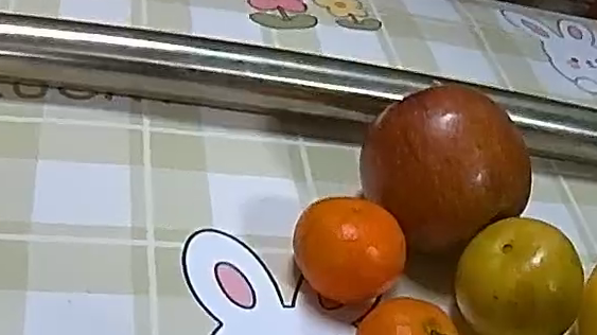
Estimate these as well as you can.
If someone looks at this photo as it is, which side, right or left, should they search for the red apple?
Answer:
Right
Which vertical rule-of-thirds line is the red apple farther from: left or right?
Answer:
Left
